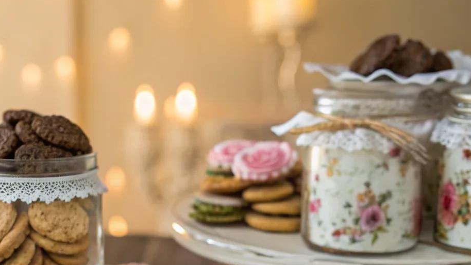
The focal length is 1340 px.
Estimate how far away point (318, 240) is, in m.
1.08
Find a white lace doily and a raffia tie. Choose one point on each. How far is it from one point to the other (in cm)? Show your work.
White lace doily: at (350, 135), depth ≈ 104.4 cm
Raffia tie: at (372, 125), depth ≈ 103.9 cm
Offset in the image plane ≈ 1.8 cm
Depth offset = 104.4 - 103.9 = 0.5 cm
Straight-line distance = √(offset in the image plane² + depth offset²) = √(1.8² + 0.5²) = 1.9 cm
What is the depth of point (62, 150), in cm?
98.4
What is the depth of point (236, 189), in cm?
117.8
